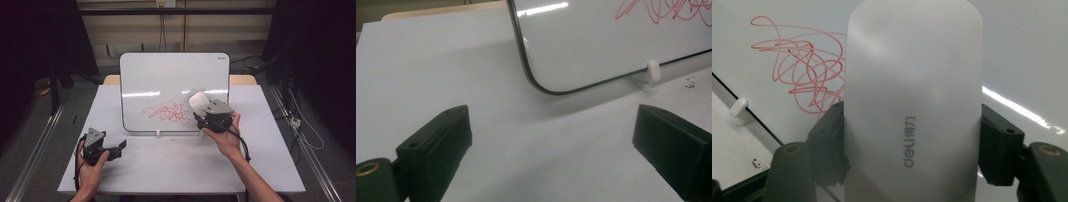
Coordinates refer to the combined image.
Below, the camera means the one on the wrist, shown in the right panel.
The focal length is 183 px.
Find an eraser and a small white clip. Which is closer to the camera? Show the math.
Eraser: at (912, 105), depth ≈ 7.6 cm
Small white clip: at (737, 107), depth ≈ 19.3 cm
Compare the depths: 7.6 < 19.3
Closer: eraser
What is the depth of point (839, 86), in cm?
17.3
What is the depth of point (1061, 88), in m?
0.133
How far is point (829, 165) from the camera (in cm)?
7.0
